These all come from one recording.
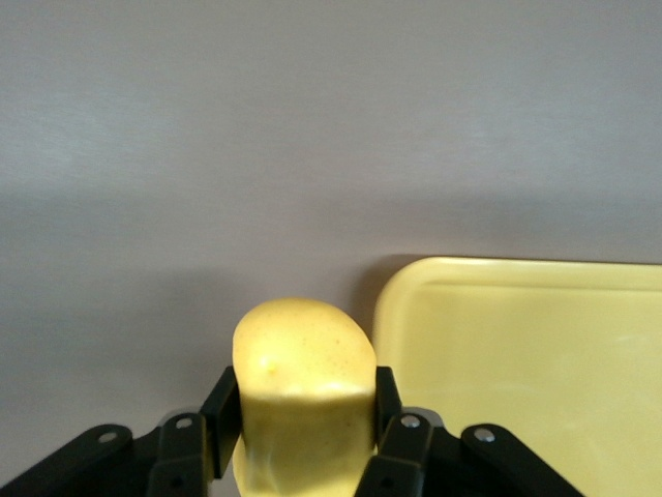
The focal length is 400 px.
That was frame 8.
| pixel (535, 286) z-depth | 9 inches |
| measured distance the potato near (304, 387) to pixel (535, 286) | 7 inches |
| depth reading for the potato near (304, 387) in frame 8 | 5 inches |
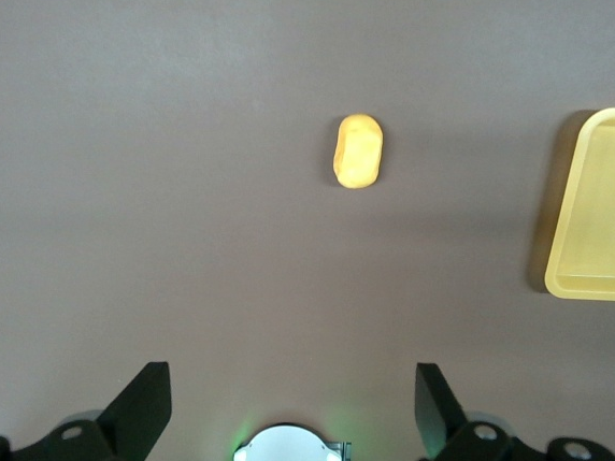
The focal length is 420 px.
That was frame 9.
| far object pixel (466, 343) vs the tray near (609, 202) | pixel (466, 343) |
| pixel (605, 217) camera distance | 21 inches |
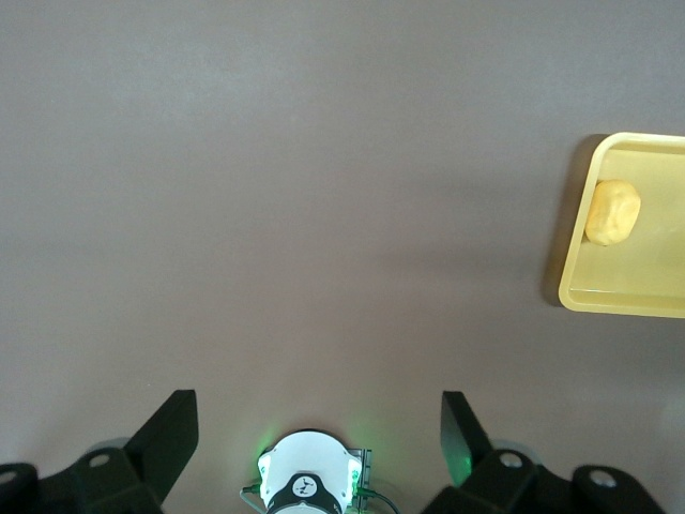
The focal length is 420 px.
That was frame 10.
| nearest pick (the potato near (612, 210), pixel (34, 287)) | the potato near (612, 210) |
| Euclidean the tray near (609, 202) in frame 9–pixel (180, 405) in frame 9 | 28 inches |
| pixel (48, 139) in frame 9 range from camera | 23 inches |
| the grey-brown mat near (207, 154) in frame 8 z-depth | 9 inches |
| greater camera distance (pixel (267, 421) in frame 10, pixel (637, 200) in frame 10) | pixel (267, 421) in frame 10 |
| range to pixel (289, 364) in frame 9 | 26 inches |
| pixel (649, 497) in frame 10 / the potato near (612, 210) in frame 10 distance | 22 inches |
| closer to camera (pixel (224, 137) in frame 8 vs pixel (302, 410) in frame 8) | pixel (302, 410) in frame 8 |
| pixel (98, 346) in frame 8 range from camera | 10 inches |
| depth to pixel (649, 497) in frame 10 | 4 inches |
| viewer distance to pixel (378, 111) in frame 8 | 9 inches |
